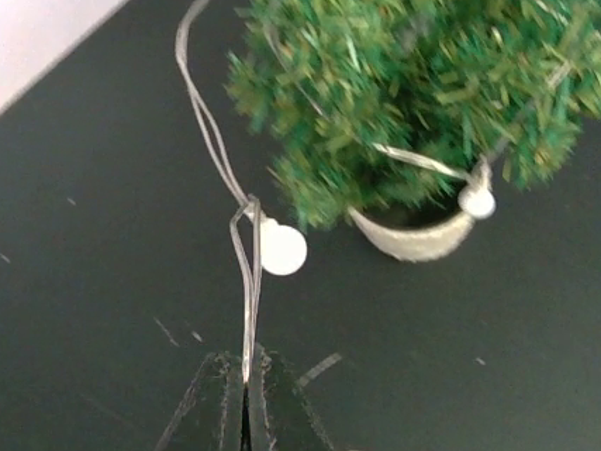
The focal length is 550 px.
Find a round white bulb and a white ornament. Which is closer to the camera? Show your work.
Round white bulb: pixel (282, 244), depth ≈ 46.7 cm
White ornament: pixel (476, 198), depth ≈ 26.9 cm
Depths: 26.9 < 46.7
Closer: white ornament
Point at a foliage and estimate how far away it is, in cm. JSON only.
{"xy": [432, 24], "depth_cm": 24.9}
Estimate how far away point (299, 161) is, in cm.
29.1
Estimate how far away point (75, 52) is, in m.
0.667
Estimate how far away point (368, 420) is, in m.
0.385
